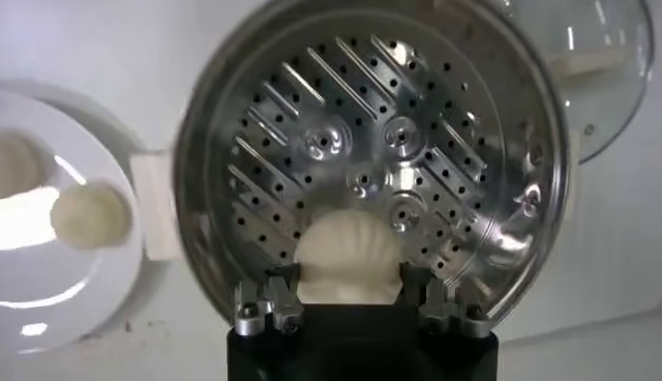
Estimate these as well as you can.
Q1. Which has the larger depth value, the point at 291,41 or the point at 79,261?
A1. The point at 79,261.

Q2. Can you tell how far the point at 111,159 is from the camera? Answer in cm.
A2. Approx. 38.3 cm.

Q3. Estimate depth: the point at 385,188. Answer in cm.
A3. Approx. 31.2 cm.

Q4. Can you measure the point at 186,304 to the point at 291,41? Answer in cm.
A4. Approx. 37.0 cm.

